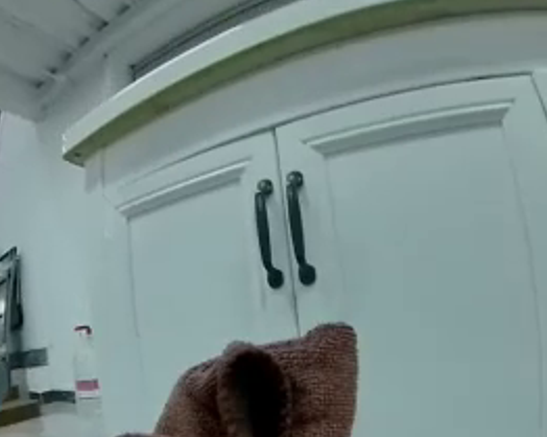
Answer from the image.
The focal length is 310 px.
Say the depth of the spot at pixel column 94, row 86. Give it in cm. 252.1 centimeters
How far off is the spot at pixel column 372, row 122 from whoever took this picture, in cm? 34.1 centimeters
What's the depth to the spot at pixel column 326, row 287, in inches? 12.5 inches
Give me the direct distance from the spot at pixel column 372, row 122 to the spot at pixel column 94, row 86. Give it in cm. 287.3 centimeters
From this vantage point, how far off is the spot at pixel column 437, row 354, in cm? 25.8 centimeters
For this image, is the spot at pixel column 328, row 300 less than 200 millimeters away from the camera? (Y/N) N
